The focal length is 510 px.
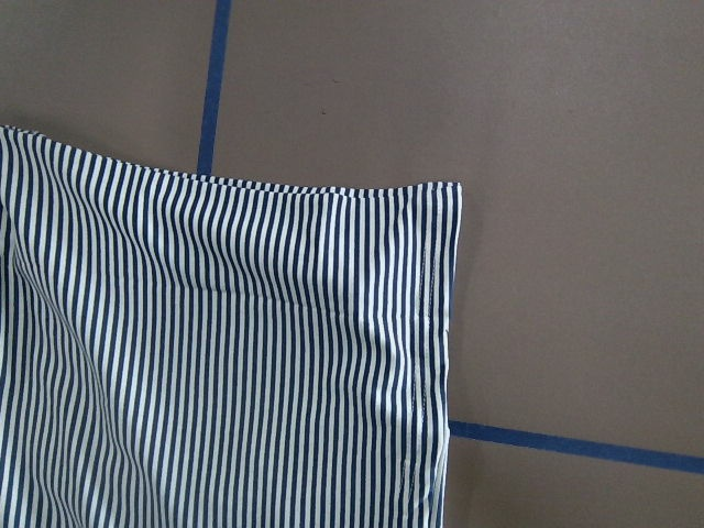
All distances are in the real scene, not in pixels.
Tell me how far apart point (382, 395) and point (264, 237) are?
11.9 centimetres

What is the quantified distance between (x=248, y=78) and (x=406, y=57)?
0.102 metres

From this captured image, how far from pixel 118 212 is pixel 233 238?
0.075 meters

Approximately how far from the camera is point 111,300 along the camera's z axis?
33.2cm

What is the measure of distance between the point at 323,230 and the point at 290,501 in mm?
168

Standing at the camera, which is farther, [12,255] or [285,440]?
[12,255]

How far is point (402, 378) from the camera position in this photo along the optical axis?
1.012 feet

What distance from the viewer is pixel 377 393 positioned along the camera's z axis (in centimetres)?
30.5

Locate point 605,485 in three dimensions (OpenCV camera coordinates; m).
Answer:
(0.151, 0.134, 0.305)

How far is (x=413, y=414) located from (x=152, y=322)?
17.6cm

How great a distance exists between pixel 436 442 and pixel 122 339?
0.682 feet

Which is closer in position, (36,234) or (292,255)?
(292,255)

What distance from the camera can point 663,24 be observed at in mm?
304

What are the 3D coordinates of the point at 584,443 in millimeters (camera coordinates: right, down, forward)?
(139, 109, 306)

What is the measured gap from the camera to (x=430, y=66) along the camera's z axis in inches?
12.45

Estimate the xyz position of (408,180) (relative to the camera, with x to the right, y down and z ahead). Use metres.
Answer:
(0.034, -0.051, 0.317)

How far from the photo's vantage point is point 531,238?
12.22 inches

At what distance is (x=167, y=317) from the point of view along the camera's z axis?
330mm

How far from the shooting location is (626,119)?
0.306 meters

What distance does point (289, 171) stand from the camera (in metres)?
0.324

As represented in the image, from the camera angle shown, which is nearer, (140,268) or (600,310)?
(600,310)
